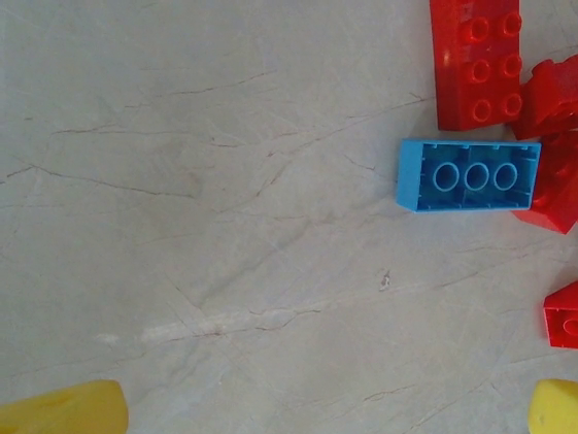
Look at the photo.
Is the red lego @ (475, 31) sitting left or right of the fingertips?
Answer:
Right, I think.
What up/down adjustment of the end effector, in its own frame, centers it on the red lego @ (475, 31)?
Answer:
It's 8.0 centimetres up in the gripper's frame.
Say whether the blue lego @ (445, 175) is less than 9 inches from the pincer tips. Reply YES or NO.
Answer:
YES.
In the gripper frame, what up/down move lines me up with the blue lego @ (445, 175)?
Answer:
Move the gripper 2.1 centimetres up.
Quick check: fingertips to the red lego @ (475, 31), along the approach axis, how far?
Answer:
That'd be 12.0 centimetres.
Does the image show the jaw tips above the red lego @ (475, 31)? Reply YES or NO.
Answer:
NO.
